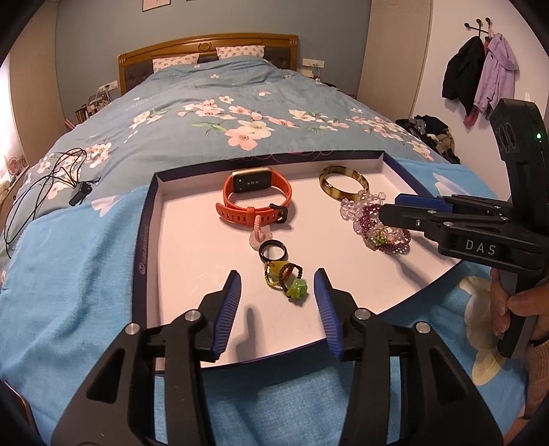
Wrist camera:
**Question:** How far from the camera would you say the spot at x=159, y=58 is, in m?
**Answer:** Approximately 1.26 meters.

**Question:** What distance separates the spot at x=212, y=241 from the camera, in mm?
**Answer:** Roughly 172 millimeters from the viewpoint.

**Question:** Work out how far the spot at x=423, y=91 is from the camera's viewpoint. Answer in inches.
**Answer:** The camera is 49 inches from the spot at x=423, y=91.

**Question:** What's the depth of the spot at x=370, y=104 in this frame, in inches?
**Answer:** About 78 inches.

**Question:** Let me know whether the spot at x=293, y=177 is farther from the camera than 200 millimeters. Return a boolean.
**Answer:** true

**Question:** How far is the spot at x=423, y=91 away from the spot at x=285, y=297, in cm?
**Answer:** Just about 208 centimeters.

